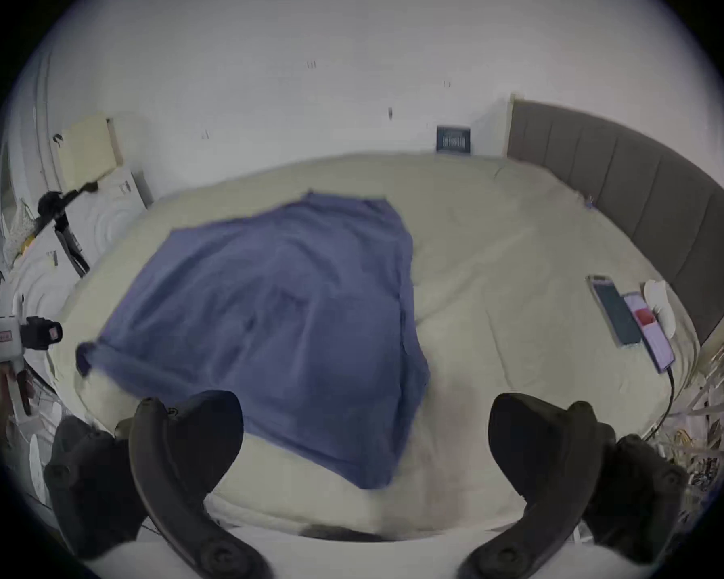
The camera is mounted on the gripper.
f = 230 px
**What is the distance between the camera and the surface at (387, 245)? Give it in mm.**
342 mm

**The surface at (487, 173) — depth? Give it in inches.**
23.3 in

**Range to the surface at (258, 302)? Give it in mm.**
291 mm

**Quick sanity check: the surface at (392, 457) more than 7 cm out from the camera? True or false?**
true

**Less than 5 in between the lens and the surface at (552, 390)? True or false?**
false

